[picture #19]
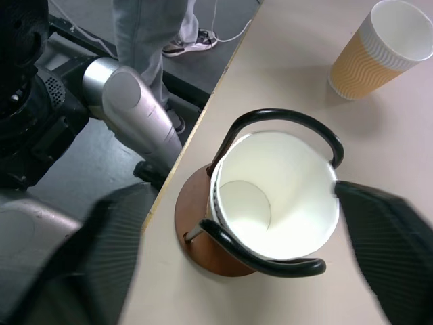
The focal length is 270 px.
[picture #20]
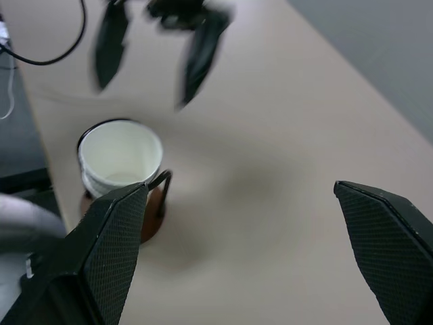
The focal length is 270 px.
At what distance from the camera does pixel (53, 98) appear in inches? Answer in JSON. {"result_in": 16.0}
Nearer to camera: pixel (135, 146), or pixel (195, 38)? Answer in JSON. {"result": "pixel (195, 38)"}
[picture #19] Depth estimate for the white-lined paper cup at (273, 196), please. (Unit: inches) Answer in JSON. {"result_in": 9.5}
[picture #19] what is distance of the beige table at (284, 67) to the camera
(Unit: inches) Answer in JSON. {"result_in": 12.8}
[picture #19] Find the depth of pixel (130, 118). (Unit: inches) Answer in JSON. {"result_in": 17.6}
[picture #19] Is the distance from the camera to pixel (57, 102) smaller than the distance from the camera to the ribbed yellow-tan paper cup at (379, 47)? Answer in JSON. {"result": false}
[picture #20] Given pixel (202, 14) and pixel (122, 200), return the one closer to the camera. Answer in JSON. {"result": "pixel (122, 200)"}
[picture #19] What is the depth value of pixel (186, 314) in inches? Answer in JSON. {"result_in": 8.6}
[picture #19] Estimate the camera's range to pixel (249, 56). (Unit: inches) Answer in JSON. {"result_in": 12.7}
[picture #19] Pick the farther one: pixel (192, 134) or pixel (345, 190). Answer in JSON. {"result": "pixel (192, 134)"}
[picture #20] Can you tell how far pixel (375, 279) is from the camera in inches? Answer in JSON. {"result_in": 3.1}
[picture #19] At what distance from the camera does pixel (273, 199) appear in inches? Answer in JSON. {"result_in": 9.7}
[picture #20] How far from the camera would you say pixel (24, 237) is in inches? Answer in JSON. {"result_in": 21.2}
